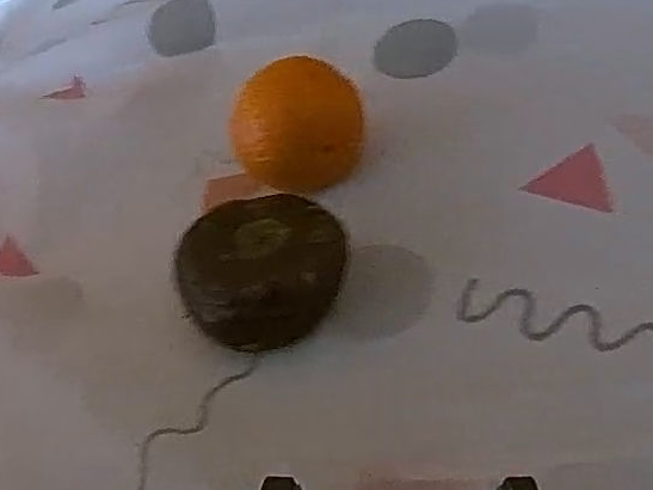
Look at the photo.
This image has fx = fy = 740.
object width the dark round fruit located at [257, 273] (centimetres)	4.2
